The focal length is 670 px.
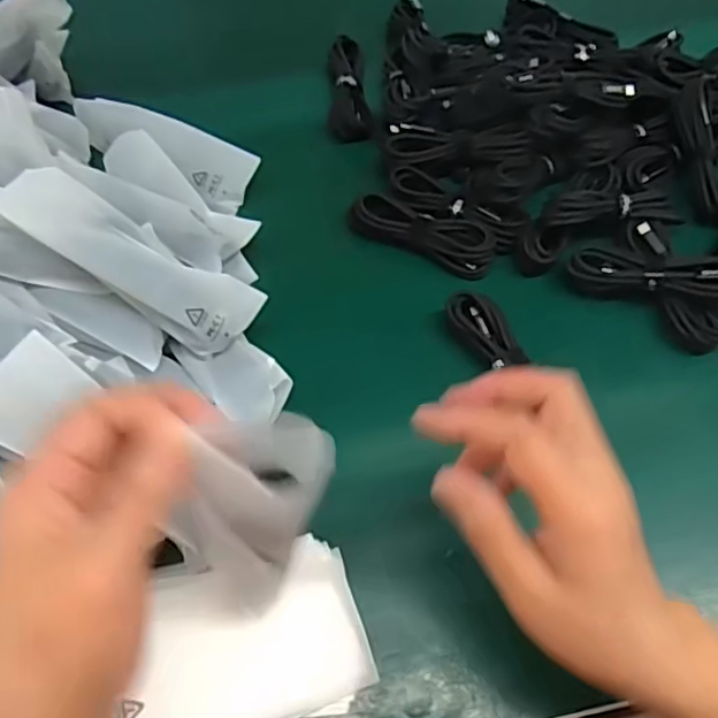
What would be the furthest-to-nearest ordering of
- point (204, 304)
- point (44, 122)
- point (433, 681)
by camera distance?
1. point (44, 122)
2. point (204, 304)
3. point (433, 681)

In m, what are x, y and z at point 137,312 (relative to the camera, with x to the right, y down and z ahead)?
(-0.138, -0.029, 0.414)

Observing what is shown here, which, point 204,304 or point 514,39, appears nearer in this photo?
point 204,304

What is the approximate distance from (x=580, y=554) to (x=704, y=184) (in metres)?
0.368

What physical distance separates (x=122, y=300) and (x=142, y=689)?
0.220 metres

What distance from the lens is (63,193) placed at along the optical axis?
38.3cm

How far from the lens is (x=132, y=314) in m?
0.414

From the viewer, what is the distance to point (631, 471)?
0.455 meters

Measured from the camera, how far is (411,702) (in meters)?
0.348

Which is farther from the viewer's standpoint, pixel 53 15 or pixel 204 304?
pixel 53 15

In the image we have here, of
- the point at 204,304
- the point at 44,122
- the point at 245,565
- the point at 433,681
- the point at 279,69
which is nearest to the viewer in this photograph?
the point at 245,565

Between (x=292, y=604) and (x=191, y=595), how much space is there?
0.055 metres

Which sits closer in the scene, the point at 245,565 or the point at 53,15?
the point at 245,565

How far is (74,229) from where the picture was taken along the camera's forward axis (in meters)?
0.381

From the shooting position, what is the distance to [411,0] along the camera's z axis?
1.998 ft

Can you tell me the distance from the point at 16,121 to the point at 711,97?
517mm

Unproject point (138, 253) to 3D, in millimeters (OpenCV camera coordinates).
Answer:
(-131, -63, 398)

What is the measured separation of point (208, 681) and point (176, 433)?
17.7 centimetres

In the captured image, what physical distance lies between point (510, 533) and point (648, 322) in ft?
0.872

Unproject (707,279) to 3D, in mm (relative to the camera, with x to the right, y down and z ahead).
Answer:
(230, -53, 442)

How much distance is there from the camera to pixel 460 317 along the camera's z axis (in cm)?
44.5

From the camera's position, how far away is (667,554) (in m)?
0.435

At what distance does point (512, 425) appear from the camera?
26.7 centimetres
